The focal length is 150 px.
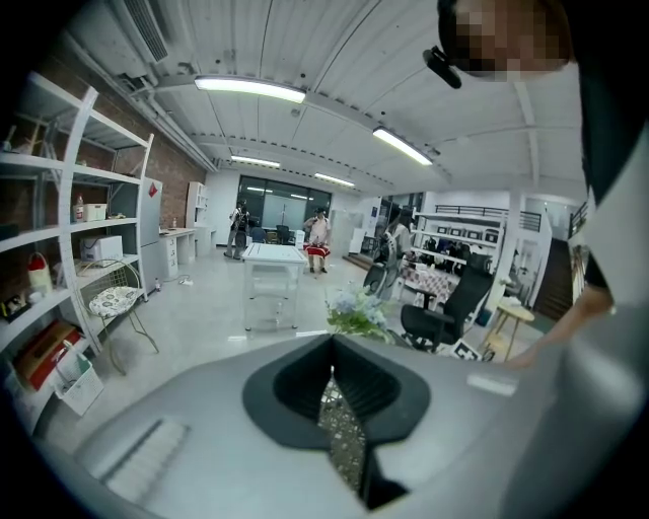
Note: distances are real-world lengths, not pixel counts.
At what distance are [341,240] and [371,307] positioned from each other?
208.10 inches

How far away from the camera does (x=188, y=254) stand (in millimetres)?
2645

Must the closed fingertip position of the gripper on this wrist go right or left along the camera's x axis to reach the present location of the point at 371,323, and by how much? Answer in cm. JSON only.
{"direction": "right", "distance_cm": 11.6}

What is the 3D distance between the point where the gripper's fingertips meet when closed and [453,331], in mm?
1504

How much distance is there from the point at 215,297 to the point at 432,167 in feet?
14.597

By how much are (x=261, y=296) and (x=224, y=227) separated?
3.646 meters

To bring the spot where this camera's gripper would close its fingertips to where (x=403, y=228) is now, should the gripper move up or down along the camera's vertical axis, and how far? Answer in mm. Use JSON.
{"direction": "up", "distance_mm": 421}

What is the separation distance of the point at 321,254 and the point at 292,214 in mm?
2565

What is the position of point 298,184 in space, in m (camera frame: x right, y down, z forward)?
(-0.990, -2.464, 4.761)

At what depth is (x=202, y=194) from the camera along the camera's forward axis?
3.376 m

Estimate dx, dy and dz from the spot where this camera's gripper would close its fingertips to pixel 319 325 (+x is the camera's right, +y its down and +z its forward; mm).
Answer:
(-109, 760, 1639)

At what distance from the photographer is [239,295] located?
2059 millimetres

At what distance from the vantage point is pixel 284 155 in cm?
312.7

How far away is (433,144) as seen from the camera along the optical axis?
1926mm

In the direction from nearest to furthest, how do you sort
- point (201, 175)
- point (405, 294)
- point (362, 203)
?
point (405, 294) → point (201, 175) → point (362, 203)

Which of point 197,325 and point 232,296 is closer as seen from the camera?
point 197,325

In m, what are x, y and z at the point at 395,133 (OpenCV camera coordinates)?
(1.108, -2.060, 1.966)

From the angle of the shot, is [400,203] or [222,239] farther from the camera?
[400,203]

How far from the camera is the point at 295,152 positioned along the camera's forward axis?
10.437ft

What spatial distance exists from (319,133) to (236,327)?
3.351 m

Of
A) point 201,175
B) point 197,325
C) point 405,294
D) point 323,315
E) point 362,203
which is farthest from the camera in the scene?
point 362,203

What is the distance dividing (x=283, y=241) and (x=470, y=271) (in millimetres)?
4692

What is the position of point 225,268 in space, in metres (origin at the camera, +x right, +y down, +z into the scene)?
(-2.208, 0.206, 2.924)

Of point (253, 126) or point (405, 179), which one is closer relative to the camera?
point (253, 126)

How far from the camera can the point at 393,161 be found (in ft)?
9.579

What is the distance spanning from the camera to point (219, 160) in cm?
368.6

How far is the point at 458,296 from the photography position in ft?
3.785
